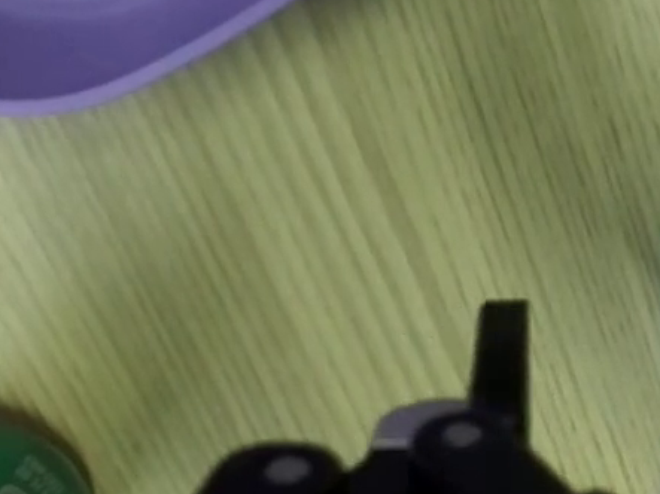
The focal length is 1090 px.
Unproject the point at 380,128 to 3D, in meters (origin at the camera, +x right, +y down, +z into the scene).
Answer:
(0.012, -0.028, 0.258)

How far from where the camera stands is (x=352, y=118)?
0.259 meters

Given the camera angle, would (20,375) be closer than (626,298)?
No

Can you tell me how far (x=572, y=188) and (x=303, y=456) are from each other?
152mm

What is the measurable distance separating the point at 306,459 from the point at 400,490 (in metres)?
0.011

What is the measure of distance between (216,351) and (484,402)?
0.530 feet

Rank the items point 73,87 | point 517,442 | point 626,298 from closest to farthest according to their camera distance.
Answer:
1. point 517,442
2. point 73,87
3. point 626,298

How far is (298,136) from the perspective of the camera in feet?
0.861

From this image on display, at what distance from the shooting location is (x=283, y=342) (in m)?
0.282

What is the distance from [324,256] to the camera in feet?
0.892

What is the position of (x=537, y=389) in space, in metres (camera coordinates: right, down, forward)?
(0.052, 0.036, 0.273)

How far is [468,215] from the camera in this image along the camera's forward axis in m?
0.261

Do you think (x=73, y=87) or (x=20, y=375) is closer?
(x=73, y=87)

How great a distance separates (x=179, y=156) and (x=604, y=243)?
10.3 cm

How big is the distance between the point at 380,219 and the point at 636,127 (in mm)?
65

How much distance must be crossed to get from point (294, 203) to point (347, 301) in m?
0.028

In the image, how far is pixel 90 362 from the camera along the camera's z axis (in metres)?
0.293

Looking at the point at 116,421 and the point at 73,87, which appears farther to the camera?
the point at 116,421

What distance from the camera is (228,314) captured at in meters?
0.282

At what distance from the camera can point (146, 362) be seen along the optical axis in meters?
0.290

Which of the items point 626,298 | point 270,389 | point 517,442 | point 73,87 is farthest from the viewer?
point 270,389

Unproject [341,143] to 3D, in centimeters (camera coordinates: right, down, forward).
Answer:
(0.3, -2.4, 26.1)

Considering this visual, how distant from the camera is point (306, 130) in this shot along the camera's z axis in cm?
26.2
